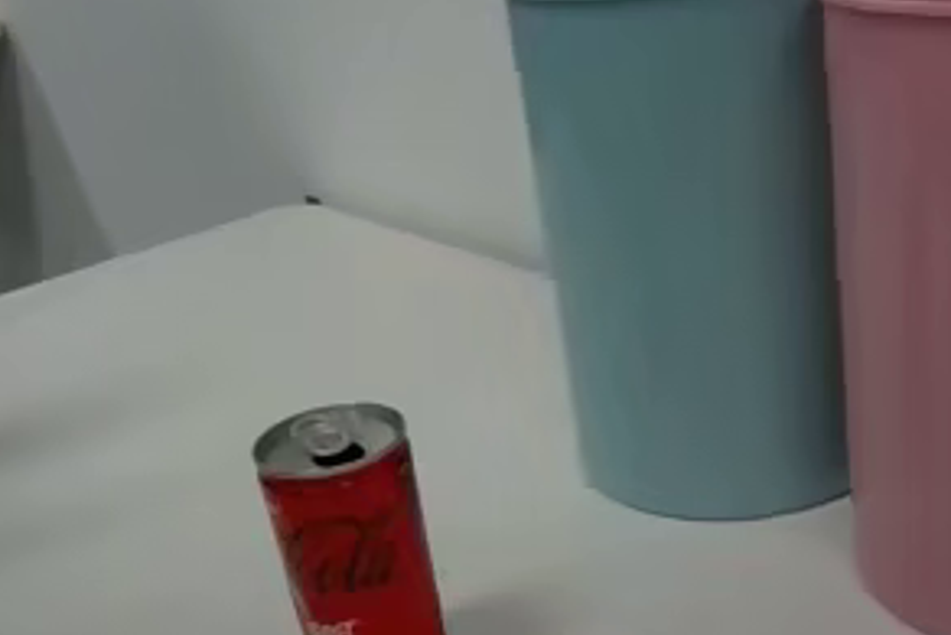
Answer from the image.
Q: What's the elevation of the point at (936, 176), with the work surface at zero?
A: 17.2 cm
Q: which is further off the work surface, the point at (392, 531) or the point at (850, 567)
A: The point at (392, 531)
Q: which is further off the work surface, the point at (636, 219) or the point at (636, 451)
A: The point at (636, 219)
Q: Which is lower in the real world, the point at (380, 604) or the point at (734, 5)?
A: The point at (380, 604)
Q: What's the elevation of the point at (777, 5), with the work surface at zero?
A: 21.1 cm
